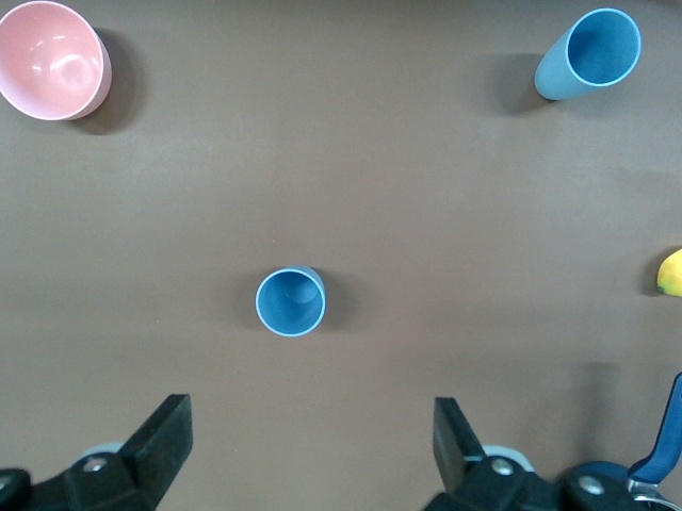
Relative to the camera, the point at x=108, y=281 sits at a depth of 57.6 cm.
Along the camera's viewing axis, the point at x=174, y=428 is 13.5 cm out.
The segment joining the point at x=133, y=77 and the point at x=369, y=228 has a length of 37.1 cm.
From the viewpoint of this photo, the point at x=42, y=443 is 60.8 cm away.
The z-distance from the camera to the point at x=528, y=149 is 54.4 cm.
